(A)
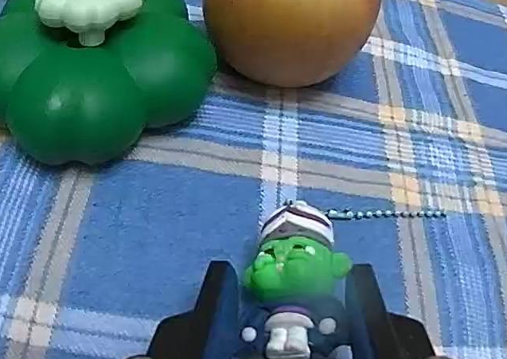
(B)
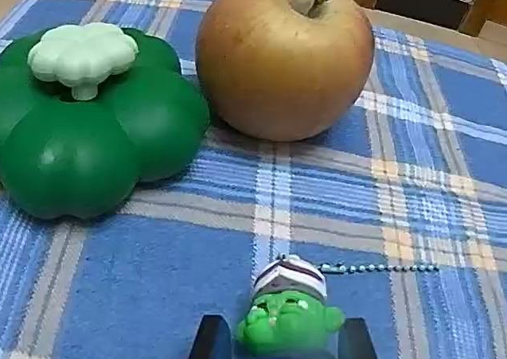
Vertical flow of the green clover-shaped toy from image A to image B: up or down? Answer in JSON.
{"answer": "down"}
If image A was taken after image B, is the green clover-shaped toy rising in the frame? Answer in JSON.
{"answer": "yes"}
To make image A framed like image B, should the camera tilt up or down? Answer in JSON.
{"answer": "up"}
